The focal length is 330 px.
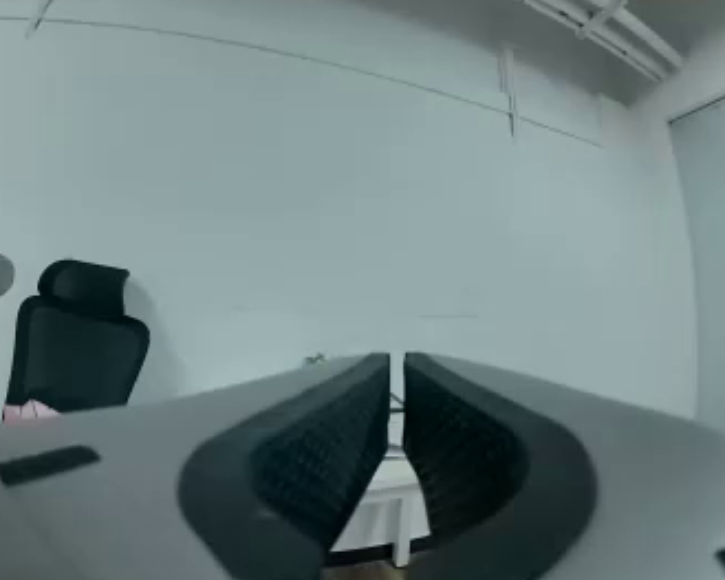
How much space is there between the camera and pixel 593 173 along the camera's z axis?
1.78 m

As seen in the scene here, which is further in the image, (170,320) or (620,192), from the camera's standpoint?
(620,192)

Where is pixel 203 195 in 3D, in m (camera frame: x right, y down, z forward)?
(-0.612, -0.332, 1.182)

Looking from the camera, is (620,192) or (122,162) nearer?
(122,162)

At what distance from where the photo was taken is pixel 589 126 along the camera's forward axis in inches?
71.19

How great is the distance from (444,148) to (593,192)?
113.4cm

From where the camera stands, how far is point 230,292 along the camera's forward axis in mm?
1219

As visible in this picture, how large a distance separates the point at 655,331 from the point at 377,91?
8.013ft

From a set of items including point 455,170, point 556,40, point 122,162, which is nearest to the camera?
point 122,162

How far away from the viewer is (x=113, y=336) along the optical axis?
98.6 centimetres

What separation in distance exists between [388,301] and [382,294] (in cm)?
3.9

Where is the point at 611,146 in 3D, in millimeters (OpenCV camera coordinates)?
(1816, -935, 1866)

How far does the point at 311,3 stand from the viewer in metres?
1.27

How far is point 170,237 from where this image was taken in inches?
45.50

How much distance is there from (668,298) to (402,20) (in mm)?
2588

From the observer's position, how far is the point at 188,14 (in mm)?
1112

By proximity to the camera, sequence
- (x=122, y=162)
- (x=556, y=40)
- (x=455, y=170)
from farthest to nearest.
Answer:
(x=556, y=40) → (x=455, y=170) → (x=122, y=162)

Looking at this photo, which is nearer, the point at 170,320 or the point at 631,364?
the point at 170,320

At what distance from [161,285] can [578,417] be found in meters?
1.33

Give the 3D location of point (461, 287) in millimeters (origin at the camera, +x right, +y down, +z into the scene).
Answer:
(441, 1, 1476)

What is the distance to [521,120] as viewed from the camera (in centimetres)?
161.6

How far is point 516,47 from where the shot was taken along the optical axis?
5.439ft

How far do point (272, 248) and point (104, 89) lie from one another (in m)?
0.99
